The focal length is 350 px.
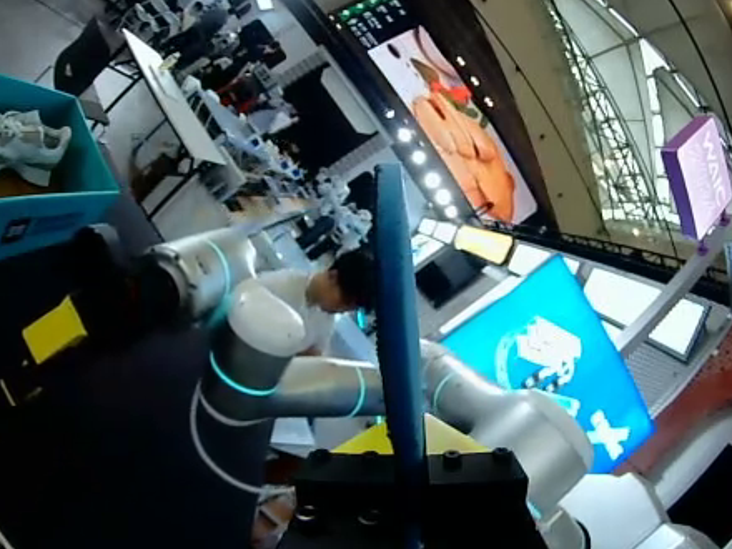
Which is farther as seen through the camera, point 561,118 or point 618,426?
point 561,118

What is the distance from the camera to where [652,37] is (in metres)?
2.991

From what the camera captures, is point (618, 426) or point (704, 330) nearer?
point (618, 426)

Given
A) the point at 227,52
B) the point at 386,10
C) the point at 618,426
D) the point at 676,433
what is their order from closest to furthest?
1. the point at 618,426
2. the point at 676,433
3. the point at 227,52
4. the point at 386,10

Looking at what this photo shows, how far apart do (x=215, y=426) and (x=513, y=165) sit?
672.5 cm

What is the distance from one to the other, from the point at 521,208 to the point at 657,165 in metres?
2.793

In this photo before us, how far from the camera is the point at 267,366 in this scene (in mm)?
374

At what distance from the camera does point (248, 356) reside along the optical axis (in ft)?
1.204

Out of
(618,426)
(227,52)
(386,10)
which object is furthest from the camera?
(386,10)

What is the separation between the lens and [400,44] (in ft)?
18.936

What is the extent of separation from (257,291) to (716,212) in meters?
2.487

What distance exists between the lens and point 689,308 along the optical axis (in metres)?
1.925

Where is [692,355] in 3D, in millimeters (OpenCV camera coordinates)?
(2374, 601, 1703)

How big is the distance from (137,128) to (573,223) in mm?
6784

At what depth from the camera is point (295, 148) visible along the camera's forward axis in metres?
6.237

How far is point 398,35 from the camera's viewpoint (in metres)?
5.712

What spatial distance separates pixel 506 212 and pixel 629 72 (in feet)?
11.750

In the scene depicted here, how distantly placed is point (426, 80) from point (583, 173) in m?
3.424

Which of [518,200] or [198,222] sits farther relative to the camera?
[518,200]

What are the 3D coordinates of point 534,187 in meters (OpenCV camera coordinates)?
(3.046, -1.632, 5.779)

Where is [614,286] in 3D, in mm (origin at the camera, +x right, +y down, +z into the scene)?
(2416, 115, 2825)

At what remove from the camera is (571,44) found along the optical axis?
424.4 cm

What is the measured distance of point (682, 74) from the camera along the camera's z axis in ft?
9.526
